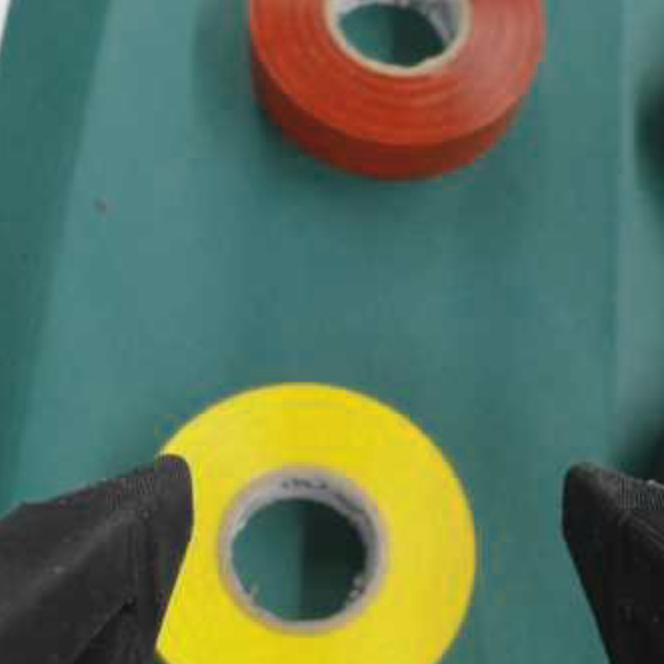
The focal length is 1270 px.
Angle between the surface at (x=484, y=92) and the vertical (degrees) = 88
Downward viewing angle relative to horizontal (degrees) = 66
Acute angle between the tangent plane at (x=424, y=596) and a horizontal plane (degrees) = 1
